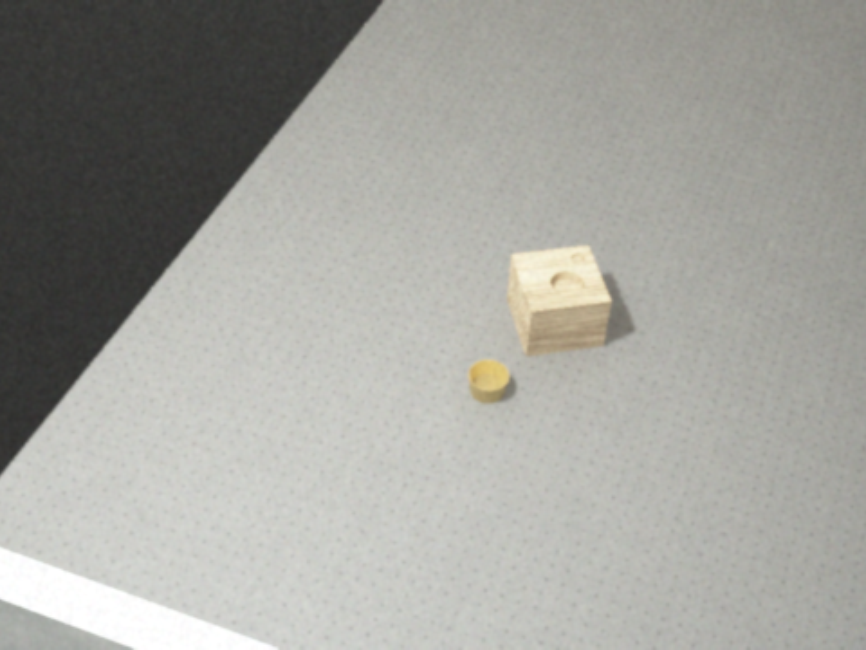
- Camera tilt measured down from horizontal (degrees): 47
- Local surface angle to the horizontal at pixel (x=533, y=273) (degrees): 0
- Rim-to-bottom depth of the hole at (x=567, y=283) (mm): 11
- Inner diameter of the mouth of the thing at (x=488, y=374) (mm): 32
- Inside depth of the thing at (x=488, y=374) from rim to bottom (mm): 15
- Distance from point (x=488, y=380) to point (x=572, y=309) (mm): 94
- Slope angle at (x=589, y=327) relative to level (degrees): 90
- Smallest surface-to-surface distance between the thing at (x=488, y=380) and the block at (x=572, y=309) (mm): 35
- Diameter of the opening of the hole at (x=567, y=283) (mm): 30
